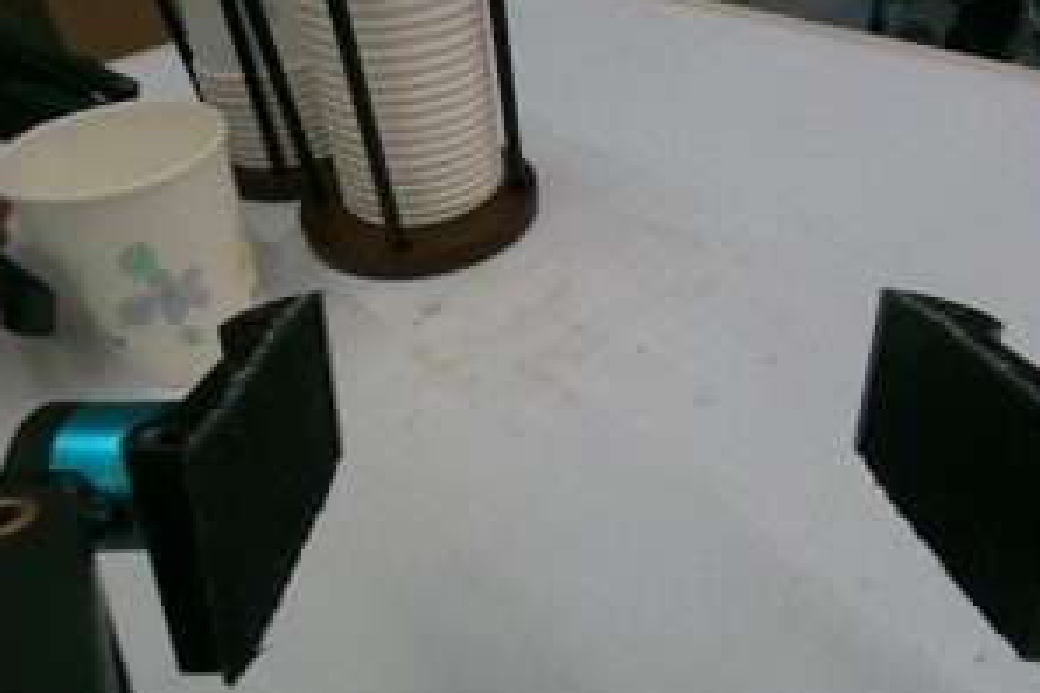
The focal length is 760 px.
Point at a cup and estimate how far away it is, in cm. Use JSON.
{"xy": [148, 267], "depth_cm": 23.9}
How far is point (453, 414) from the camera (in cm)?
25.0
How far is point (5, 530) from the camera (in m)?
0.065
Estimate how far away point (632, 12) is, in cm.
53.7
